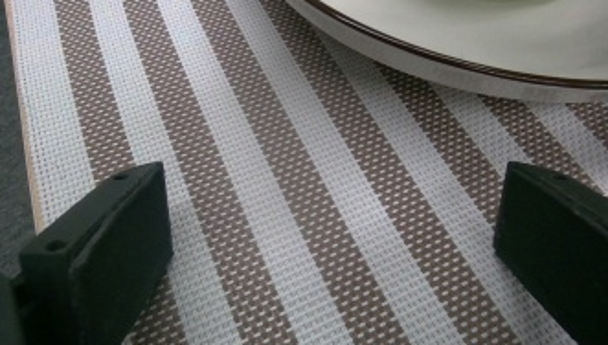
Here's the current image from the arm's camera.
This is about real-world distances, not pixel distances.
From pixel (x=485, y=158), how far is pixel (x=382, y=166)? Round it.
About 3 centimeters apart.

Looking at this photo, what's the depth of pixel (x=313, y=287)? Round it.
I'd estimate 10 centimeters.

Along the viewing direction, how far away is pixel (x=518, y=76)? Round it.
About 9 centimeters.

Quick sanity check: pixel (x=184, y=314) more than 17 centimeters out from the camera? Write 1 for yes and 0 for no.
0

